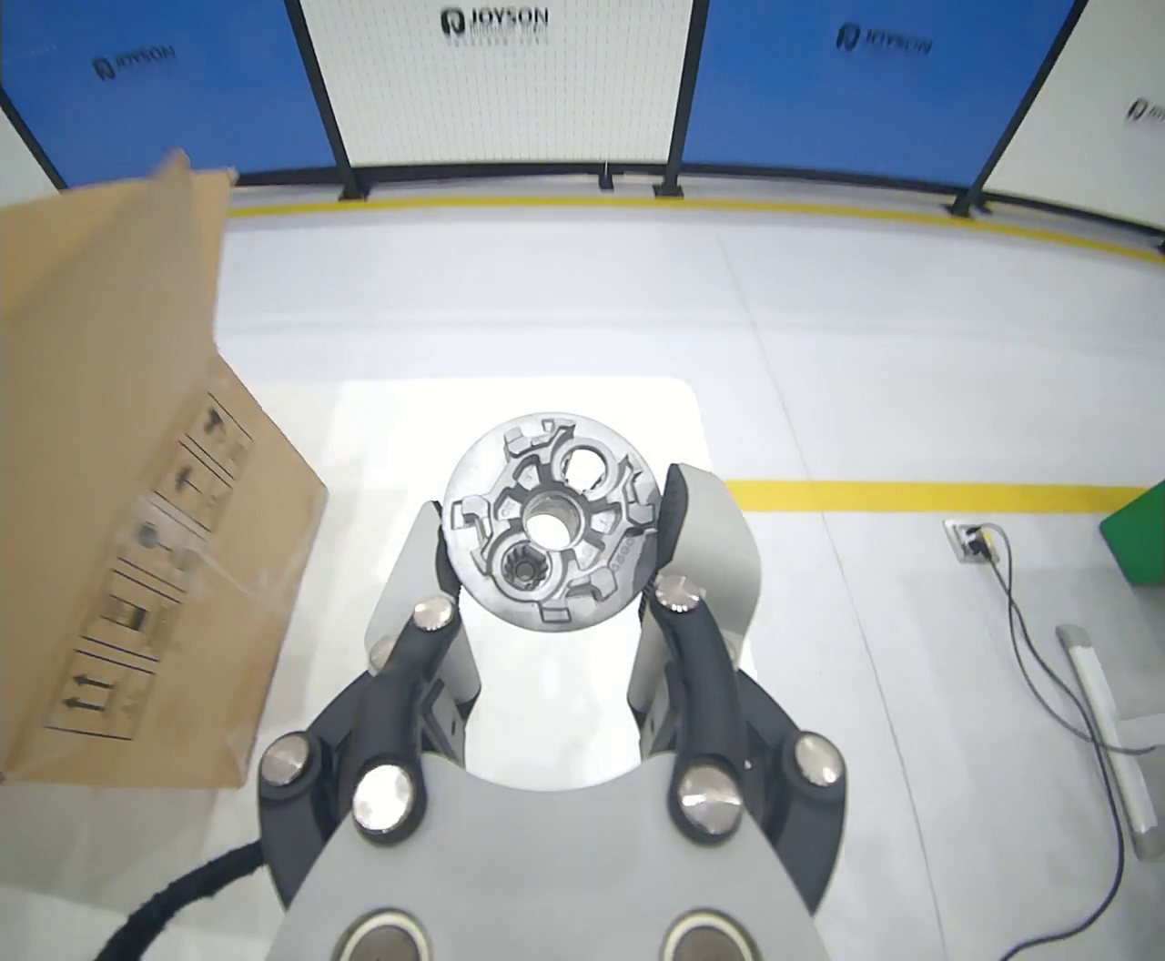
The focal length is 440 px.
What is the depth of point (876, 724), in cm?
82.2
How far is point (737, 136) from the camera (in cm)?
180.8
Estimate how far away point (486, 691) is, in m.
0.304
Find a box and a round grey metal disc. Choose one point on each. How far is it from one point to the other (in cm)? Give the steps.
Box: pixel (159, 515), depth ≈ 21.8 cm
Round grey metal disc: pixel (507, 481), depth ≈ 11.0 cm
Offset in the image plane ≈ 19.5 cm
Depth offset = 21.8 - 11.0 = 10.8 cm
Straight-line distance = √(offset in the image plane² + depth offset²) = √(19.5² + 10.8²) = 22.3 cm
